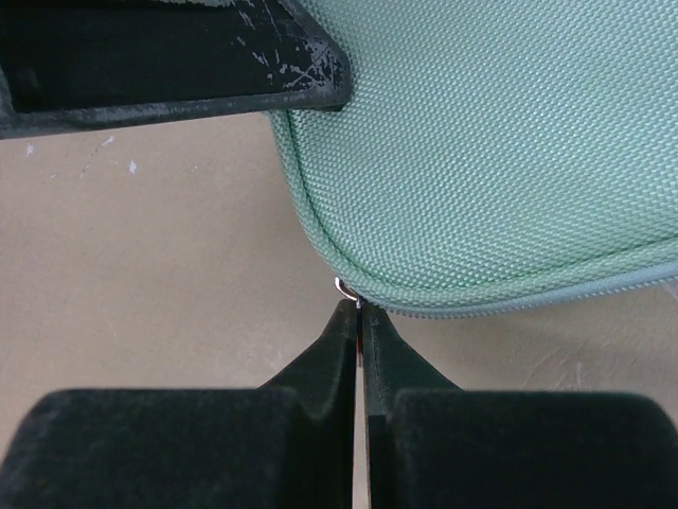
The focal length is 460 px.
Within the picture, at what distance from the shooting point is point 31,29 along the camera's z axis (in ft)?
0.27

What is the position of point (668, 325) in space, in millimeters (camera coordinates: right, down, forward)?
(134, 29, 177)

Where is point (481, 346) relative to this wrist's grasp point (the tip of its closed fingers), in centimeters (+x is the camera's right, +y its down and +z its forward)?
(5.6, 2.3, 5.0)

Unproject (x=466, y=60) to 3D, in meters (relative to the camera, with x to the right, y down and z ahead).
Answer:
(0.034, -0.052, 0.121)

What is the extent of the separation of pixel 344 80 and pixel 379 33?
0.02 m

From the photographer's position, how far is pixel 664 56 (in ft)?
0.35

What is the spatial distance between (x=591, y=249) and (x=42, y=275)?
0.933 feet

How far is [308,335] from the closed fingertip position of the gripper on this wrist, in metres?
0.08

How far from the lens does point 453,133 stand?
0.398 ft

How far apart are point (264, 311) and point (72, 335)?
12.1cm

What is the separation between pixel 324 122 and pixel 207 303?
140 millimetres

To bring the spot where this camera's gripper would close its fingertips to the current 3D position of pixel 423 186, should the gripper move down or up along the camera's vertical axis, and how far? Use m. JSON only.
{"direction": "up", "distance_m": 0.036}

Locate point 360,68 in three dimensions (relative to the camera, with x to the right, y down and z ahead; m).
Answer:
(0.006, -0.052, 0.130)

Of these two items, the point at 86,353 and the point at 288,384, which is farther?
the point at 86,353

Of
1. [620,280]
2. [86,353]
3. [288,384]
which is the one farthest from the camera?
[86,353]

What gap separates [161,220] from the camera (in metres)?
0.25

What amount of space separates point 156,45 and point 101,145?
0.19m

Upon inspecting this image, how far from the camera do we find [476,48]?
0.12 m

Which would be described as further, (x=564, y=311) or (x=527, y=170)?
(x=564, y=311)

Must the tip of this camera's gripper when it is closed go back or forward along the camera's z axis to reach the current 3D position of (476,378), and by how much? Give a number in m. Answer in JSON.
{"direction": "forward", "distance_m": 0.051}

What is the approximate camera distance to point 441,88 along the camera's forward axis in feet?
0.40

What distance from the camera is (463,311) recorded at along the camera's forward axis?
0.389 ft

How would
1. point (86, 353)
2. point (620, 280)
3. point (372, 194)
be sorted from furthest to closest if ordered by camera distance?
point (86, 353) > point (372, 194) > point (620, 280)

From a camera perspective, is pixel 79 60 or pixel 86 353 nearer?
pixel 79 60

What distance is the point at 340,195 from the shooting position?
5.18 inches

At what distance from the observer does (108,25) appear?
0.297 ft

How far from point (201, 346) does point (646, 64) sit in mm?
220
